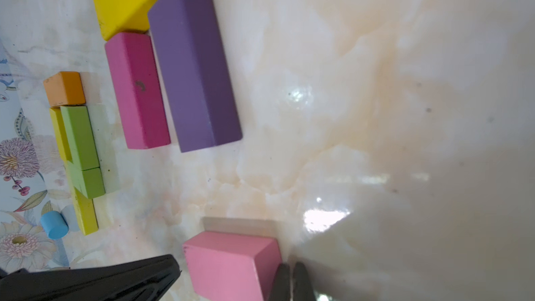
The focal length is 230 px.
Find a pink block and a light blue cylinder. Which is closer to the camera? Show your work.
Pink block: pixel (231, 272), depth ≈ 9.7 cm
Light blue cylinder: pixel (54, 225), depth ≈ 43.6 cm
Depths: 9.7 < 43.6
Answer: pink block
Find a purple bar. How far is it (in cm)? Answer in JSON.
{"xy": [192, 65], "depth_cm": 9.0}
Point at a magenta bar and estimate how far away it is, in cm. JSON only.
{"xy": [137, 90], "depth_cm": 12.7}
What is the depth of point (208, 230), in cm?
13.8
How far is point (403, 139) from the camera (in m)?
0.066
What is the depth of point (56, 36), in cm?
24.8
